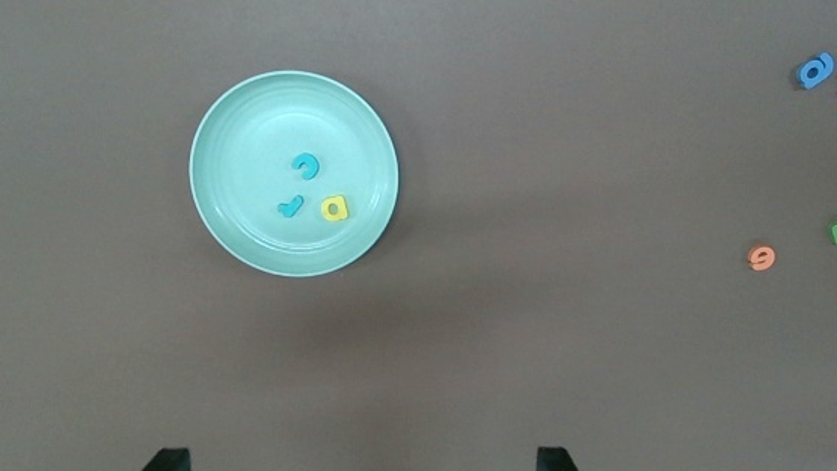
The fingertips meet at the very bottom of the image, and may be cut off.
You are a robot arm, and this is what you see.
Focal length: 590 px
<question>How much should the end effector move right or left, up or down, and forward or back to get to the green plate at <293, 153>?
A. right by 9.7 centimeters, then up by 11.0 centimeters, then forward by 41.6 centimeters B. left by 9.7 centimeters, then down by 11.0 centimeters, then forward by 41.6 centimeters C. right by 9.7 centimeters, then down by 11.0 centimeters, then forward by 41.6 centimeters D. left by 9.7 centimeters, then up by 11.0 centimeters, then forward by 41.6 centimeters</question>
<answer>D</answer>
